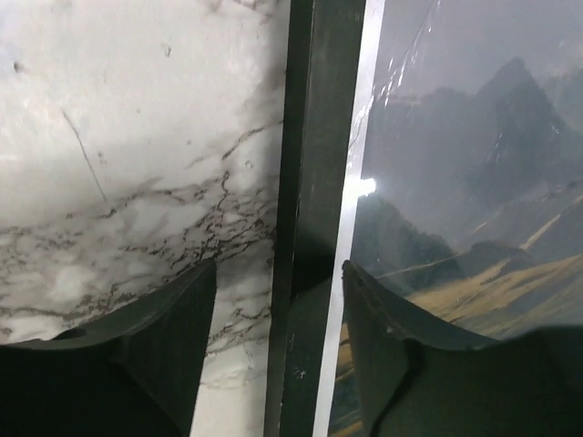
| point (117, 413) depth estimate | 7 centimetres |
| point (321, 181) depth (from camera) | 14 centimetres |
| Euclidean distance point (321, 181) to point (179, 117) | 6 centimetres |
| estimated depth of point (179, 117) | 13 centimetres |
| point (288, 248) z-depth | 15 centimetres |
